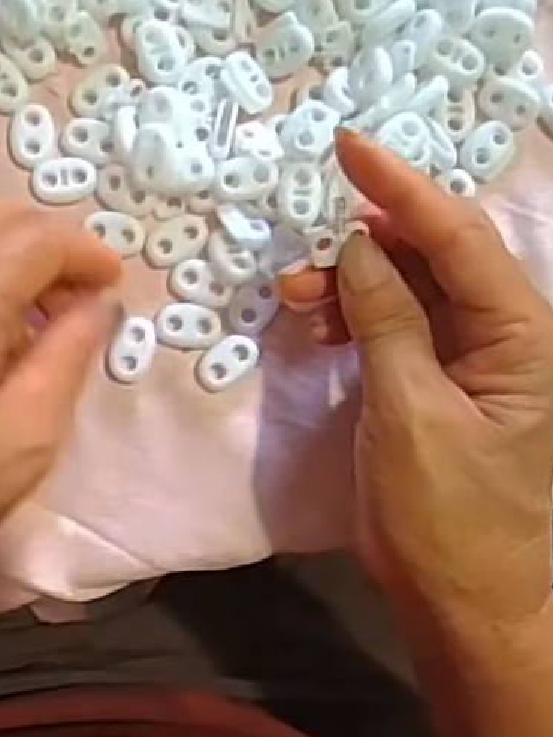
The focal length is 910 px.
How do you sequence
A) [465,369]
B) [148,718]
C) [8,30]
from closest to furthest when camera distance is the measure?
[465,369]
[8,30]
[148,718]

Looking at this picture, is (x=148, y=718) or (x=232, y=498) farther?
(x=148, y=718)

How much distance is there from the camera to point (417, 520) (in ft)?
0.837

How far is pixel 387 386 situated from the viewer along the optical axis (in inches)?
10.11

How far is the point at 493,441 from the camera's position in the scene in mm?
252

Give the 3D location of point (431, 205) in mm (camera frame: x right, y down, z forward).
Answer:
(44, -46, 261)

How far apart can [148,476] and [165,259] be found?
3.01 inches

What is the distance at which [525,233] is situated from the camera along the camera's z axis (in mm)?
335

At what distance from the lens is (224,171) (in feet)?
1.033

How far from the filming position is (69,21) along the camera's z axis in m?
0.314

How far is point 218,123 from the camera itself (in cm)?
31.8

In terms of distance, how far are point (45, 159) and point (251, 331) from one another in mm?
94

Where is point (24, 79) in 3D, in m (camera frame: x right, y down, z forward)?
(-0.090, -0.102, 0.318)

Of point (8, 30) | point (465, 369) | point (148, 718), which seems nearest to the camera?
point (465, 369)

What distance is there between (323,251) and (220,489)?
0.312 ft

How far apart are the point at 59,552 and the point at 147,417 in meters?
0.055

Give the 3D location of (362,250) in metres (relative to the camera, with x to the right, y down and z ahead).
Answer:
(0.025, -0.035, 0.275)

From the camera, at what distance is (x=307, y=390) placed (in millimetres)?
324

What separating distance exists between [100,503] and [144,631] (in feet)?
0.477

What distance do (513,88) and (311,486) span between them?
6.31 inches

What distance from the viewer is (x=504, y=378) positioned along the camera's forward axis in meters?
0.259

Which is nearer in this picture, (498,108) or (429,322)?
(429,322)
